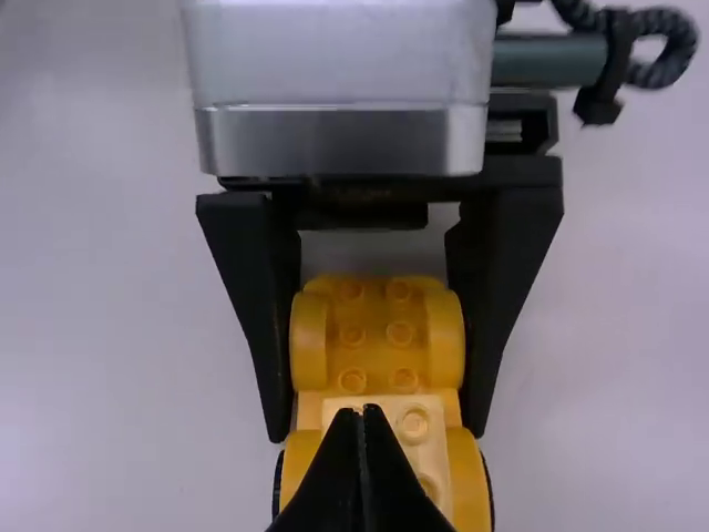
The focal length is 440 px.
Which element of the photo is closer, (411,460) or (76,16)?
(411,460)

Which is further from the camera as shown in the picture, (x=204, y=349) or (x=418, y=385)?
(x=204, y=349)

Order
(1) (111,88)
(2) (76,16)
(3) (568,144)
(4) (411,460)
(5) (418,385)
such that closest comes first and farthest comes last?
(4) (411,460), (5) (418,385), (3) (568,144), (1) (111,88), (2) (76,16)

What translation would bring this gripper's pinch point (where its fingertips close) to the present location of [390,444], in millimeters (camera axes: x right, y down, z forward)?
(5, -5, -22)

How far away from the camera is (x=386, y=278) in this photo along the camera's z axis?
155 mm

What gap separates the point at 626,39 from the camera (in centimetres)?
9.0

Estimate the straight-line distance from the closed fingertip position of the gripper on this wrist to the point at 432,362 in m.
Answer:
0.050

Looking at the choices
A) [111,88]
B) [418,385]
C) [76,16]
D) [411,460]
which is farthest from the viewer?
[76,16]

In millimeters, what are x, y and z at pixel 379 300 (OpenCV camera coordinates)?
(8, 10, 151)

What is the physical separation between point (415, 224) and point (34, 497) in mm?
162

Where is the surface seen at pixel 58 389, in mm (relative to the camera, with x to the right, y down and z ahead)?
(-113, 45, 163)

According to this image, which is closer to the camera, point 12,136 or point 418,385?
point 418,385

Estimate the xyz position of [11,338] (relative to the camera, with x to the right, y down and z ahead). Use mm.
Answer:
(-140, 27, 175)

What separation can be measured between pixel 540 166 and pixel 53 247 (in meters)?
0.206

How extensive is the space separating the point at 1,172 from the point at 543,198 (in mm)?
259

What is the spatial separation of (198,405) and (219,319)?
0.034m

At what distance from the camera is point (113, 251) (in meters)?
0.195

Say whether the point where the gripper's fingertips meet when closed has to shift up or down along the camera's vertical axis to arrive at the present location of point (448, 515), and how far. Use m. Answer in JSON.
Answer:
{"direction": "down", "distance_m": 0.026}

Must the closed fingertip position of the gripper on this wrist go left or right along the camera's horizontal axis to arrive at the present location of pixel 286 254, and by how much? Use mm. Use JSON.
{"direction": "left", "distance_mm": 23}

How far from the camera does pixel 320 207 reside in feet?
0.531

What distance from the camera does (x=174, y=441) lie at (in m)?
0.153

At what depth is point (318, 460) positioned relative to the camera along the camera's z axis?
0.069 meters

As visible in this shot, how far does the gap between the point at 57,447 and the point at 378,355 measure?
11.9cm

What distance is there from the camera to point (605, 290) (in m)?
0.178

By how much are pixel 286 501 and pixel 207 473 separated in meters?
0.047

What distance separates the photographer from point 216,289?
0.603 ft

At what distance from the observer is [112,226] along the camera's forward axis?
20.3 centimetres
